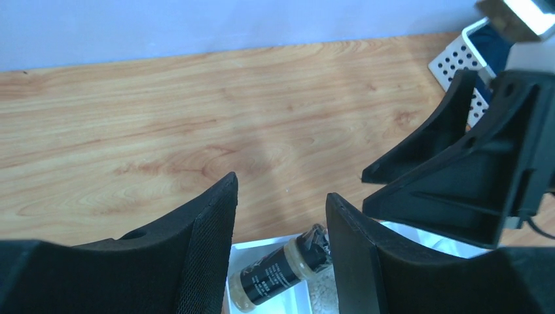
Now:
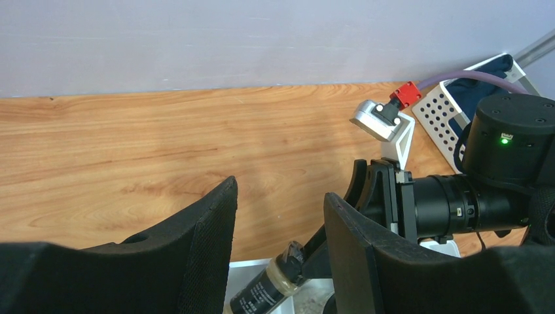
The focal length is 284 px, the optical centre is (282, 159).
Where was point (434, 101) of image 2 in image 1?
[455, 54]
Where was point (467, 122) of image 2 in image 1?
[492, 77]
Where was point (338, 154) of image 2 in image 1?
[348, 119]
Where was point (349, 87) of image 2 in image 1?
[358, 43]
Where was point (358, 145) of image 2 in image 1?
[370, 108]
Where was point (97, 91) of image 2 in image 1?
[76, 62]
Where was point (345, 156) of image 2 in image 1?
[357, 121]
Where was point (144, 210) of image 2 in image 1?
[141, 191]
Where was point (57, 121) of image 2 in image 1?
[34, 98]
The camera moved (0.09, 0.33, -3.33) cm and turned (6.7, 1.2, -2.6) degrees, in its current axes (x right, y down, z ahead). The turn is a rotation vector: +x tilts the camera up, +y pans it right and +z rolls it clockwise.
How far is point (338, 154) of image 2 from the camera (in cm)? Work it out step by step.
In image 1: (348, 119)
Lens distortion: small
Corrected for the turn = (348, 119) rotated by (-6.7, -1.2, 2.6) degrees = (342, 155)
Disparity in x = 342 - 338 = 4 px, too small to triangulate
Estimated depth: about 44.8 cm
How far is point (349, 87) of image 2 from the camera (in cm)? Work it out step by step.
In image 1: (358, 43)
Lens distortion: small
Corrected for the turn = (358, 43) rotated by (-6.7, -1.2, 2.6) degrees = (353, 84)
Disparity in x = 353 - 349 = 4 px, too small to triangulate
Estimated depth: about 51.8 cm
